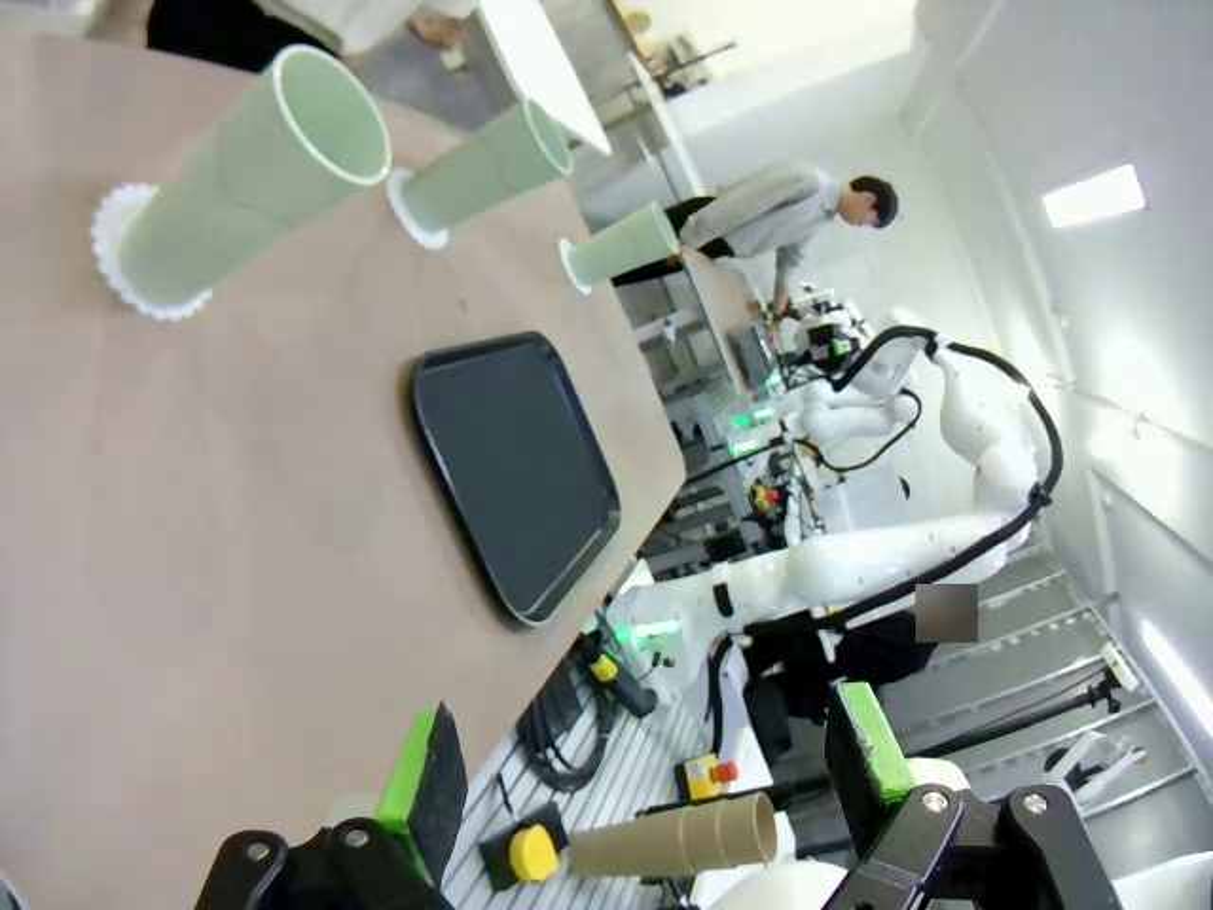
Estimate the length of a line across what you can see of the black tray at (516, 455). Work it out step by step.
Physical size ~ 26.0 cm
Edge pixels: (468, 347), (571, 583)
Size in pixels = sqrt((571 - 468)**2 + (583 - 347)**2) = 257 px
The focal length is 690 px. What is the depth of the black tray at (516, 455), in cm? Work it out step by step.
Depth = focal length * physical size / size in pixels = 690 * 26.0 / 257 = 69.8 cm
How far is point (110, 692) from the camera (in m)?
0.26
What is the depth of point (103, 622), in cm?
26.5
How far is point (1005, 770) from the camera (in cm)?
293.2
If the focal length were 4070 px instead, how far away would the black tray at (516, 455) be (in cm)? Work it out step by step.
Depth = focal length * physical size / size in pixels = 4070 * 26.0 / 257 = 411.8 cm
